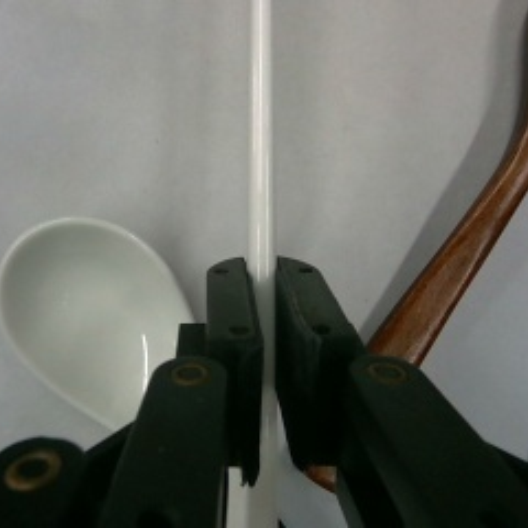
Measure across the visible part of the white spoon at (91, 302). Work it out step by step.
Physical span ≈ 4.3 cm
Edges: (42, 379), (133, 237)
Span in the image = sqrt((133 - 42)^2 + (379 - 237)^2) = 169 px
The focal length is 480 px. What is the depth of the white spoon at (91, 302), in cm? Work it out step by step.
Depth = focal length * physical span / span in the image = 480 * 4.3 / 169 = 12.2 cm
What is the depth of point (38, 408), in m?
0.132
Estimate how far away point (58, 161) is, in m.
0.134
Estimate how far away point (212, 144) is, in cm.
13.2
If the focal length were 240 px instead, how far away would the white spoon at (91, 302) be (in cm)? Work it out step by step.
Depth = focal length * physical span / span in the image = 240 * 4.3 / 169 = 6.1 cm
